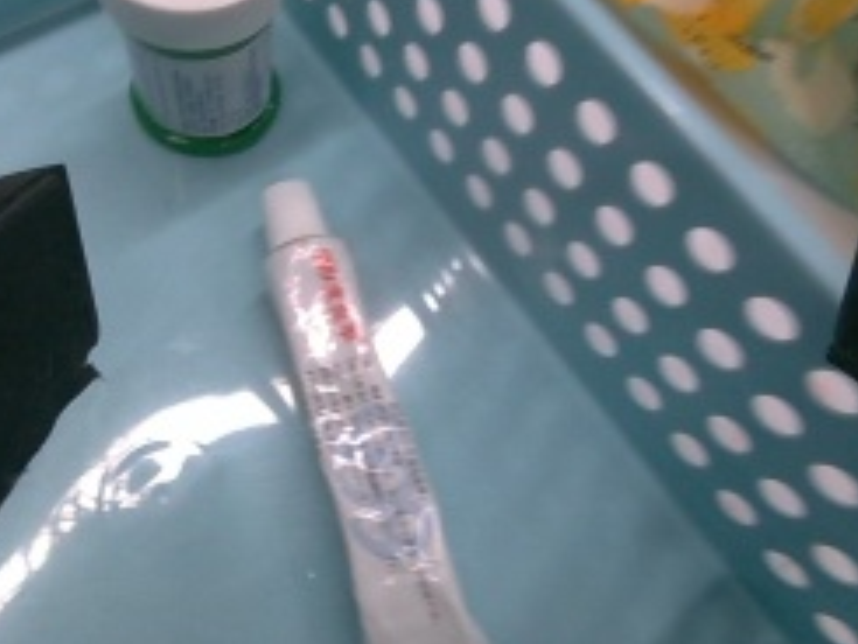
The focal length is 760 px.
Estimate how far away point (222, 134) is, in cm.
19.5
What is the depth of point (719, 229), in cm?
12.5
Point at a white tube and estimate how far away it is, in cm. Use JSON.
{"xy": [425, 642], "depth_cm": 14.5}
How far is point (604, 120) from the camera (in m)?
0.135
